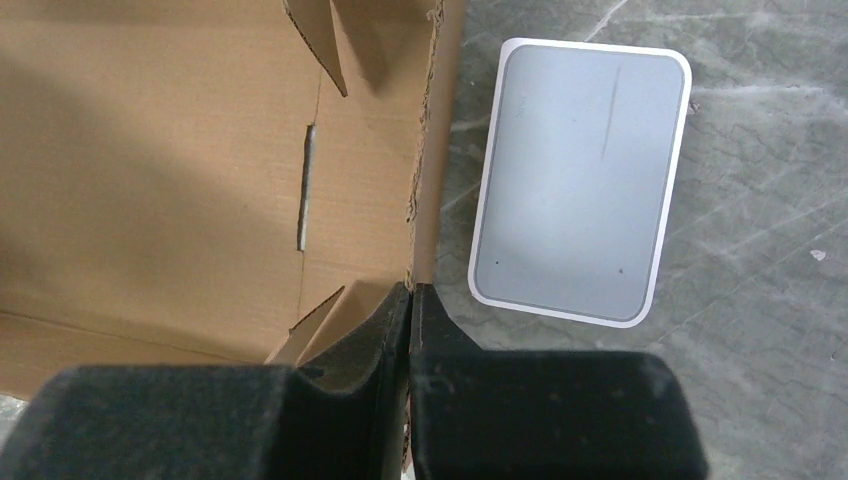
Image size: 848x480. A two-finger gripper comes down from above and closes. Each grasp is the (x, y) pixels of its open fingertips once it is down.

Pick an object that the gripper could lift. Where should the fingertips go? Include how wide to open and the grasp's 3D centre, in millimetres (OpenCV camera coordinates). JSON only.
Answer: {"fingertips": [[461, 171], [684, 200]], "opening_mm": 90, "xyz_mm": [57, -22, 179]}

